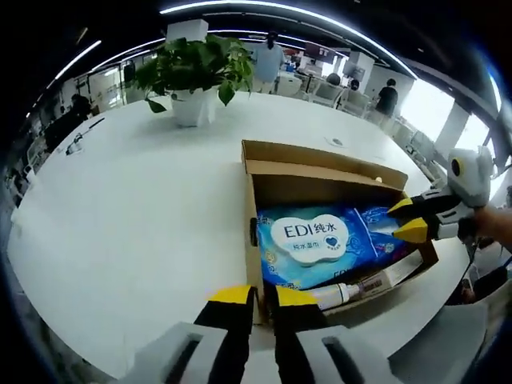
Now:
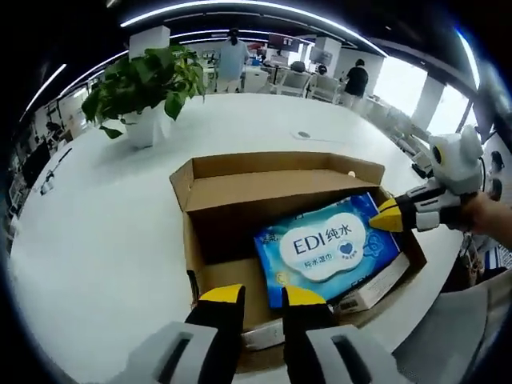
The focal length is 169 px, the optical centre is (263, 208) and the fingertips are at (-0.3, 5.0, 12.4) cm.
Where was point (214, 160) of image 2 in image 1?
[263, 145]
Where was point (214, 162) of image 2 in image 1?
[263, 147]
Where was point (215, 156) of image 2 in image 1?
[265, 142]
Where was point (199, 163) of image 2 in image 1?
[250, 145]
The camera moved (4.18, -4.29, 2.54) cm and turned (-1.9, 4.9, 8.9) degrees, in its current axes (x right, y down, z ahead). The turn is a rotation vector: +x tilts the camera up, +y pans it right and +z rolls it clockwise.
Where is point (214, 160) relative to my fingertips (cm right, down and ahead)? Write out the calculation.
Same point in image 1: (263, 145)
Lens distortion: too large to triangulate
Estimated depth ≈ 28.6 cm
Right of the camera ≈ -9.0 cm
Down from the camera ≈ -8.7 cm
From the fingertips = (right, down, depth) − fingertips = (-9.0, -8.7, 28.6) − (-0.3, 5.0, 12.4) = (-8.7, -13.7, 16.2) cm
If I closed now, would that point be between the fingertips? no
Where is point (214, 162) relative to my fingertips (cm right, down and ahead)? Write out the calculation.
Same point in image 1: (263, 147)
Lens distortion: too large to triangulate
Estimated depth ≈ 28.8 cm
Right of the camera ≈ -9.0 cm
Down from the camera ≈ -8.3 cm
From the fingertips = (right, down, depth) − fingertips = (-9.0, -8.3, 28.8) − (-0.3, 5.0, 12.4) = (-8.7, -13.3, 16.4) cm
If I closed now, would that point be between the fingertips? no
